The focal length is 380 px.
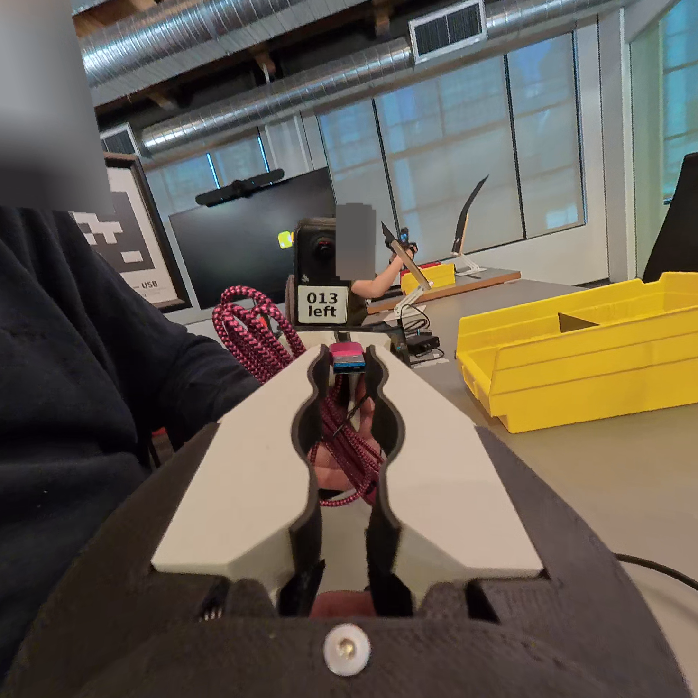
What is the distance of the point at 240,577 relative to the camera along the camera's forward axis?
59 millimetres

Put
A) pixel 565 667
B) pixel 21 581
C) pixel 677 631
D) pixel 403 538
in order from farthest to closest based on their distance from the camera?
pixel 21 581, pixel 677 631, pixel 403 538, pixel 565 667

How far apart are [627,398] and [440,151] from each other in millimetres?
5241

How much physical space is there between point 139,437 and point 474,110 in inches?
217.04

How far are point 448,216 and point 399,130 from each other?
1.168 metres

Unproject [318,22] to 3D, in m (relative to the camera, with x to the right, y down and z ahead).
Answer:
(-0.286, -2.964, 3.885)

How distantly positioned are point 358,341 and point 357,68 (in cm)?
486.1

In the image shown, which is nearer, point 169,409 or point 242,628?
point 242,628

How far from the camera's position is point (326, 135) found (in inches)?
196.83

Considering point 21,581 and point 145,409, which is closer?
point 21,581

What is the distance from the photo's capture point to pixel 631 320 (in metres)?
0.358

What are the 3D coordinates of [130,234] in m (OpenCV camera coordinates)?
(-0.436, -0.219, 0.783)

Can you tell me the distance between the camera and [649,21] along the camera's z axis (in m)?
3.918

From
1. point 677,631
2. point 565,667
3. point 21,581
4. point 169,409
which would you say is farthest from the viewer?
point 169,409

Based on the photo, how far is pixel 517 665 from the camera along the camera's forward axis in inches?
1.75

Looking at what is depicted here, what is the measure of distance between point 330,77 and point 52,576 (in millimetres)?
4937

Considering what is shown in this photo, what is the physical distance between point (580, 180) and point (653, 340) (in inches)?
218.62

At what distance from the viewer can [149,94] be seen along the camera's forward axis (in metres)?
4.177

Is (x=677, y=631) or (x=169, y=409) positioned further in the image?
(x=169, y=409)

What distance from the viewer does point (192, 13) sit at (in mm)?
2922

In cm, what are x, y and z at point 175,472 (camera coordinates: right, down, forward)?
(-3.7, 2.7, 7.8)

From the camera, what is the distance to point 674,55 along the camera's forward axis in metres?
4.391

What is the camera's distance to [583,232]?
4.956 metres
